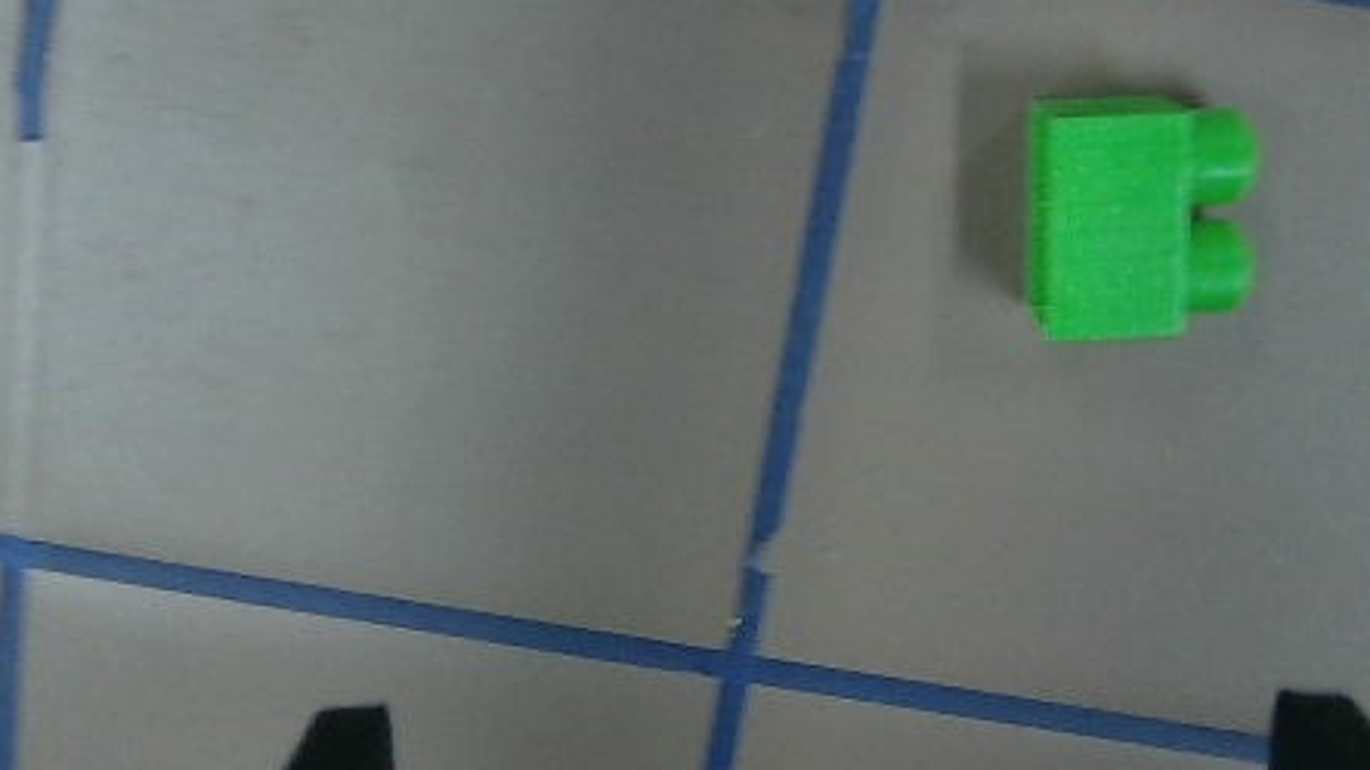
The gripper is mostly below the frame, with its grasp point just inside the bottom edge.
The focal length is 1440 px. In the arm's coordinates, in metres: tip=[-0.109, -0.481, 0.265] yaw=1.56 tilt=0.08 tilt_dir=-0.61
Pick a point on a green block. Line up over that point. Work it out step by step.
Green block: at (1127, 261)
Where the gripper would land: (802, 246)
Gap right in the image ~ 0.088 m
Gap up in the image ~ 0.001 m
Image right, in the arm's axes = (cos(yaw), sin(yaw)) = (cos(1.56), sin(1.56)) = (0.011, 1.000)
Image up, in the arm's axes = (-sin(yaw), cos(yaw)) = (-1.000, 0.011)
Move = gap right * image right + gap up * image up = 0.088 * (0.011, 1.000) + 0.001 * (-1.000, 0.011) = (0.000, 0.088) m
Target = tip + move = (-0.109, -0.481) + (0.000, 0.088) = (-0.109, -0.393) m
Distance to move = sqrt(0.000**2 + 0.088**2) = 0.088 m
Lined up before the move (within 0.02 m)? 0.088 >= 0.02, so no
